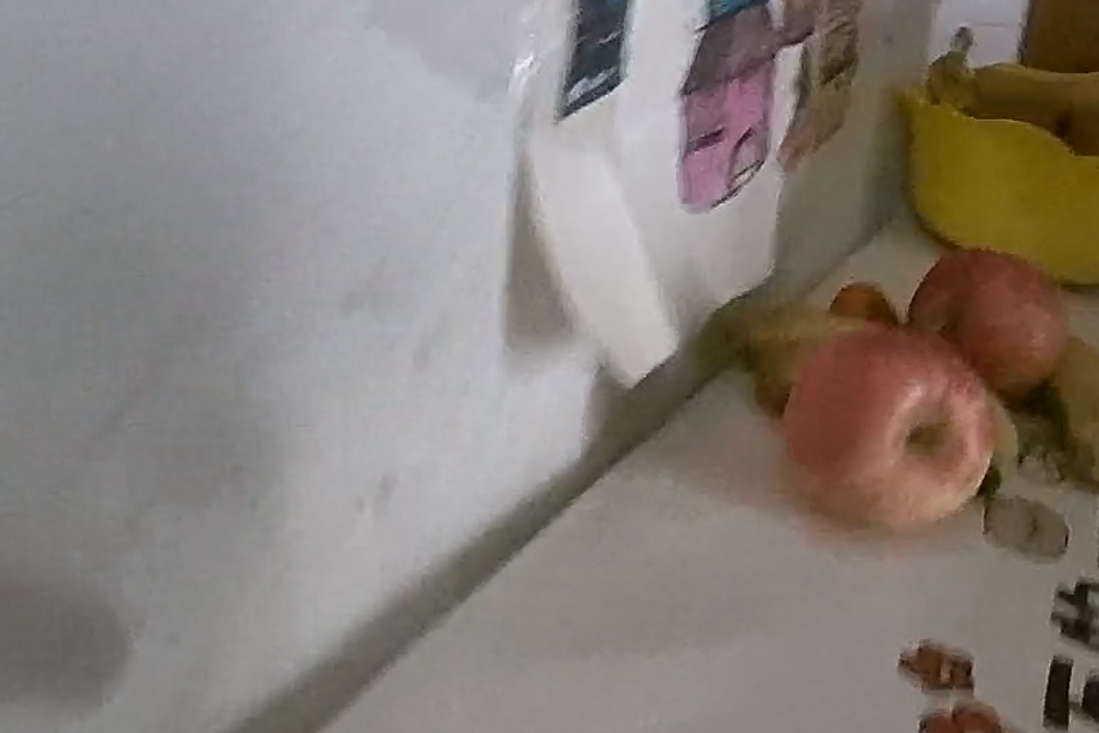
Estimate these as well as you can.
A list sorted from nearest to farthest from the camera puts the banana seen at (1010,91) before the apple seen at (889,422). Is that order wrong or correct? wrong
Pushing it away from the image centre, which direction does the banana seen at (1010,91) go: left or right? right
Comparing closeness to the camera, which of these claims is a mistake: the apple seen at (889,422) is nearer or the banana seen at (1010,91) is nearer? the banana is nearer
